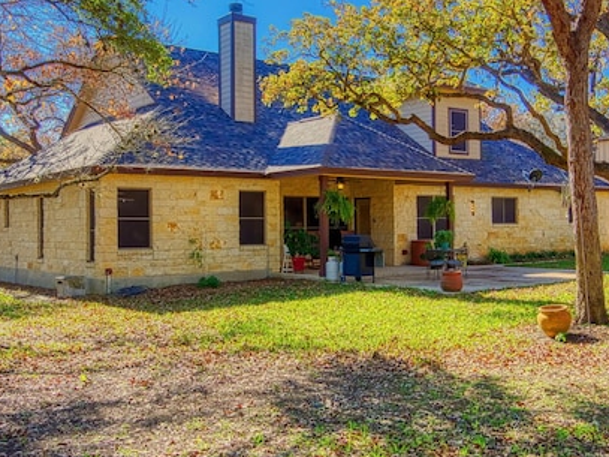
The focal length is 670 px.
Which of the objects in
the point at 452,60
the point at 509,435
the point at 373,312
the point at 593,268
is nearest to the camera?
the point at 509,435

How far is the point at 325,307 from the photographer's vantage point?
11573mm

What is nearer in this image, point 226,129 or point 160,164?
point 160,164

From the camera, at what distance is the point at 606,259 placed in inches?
818

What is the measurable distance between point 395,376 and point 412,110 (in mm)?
14997

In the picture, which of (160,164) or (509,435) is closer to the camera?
(509,435)

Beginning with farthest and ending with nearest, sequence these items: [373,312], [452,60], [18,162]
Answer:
[18,162]
[452,60]
[373,312]

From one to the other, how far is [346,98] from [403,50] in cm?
158

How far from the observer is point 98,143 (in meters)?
16.7

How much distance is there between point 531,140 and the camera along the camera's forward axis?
11954 mm

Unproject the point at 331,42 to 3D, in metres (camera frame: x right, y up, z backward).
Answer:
(0.55, 3.78, -13.44)

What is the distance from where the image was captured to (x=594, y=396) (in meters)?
5.73

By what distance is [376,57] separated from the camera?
44.3 ft

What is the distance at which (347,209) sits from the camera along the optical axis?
15532 mm

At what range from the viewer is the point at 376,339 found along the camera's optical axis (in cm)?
871

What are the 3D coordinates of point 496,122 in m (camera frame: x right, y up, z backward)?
(8.60, 4.77, -29.38)

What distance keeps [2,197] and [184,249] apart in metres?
4.61

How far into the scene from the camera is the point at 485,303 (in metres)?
11.7

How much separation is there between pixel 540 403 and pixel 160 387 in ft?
11.7

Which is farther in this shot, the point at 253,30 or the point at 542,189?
the point at 542,189

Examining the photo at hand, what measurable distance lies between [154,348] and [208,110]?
1049 centimetres

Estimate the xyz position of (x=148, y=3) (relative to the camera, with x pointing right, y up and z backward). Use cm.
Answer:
(-251, 363, -1081)

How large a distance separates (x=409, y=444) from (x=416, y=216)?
1492cm
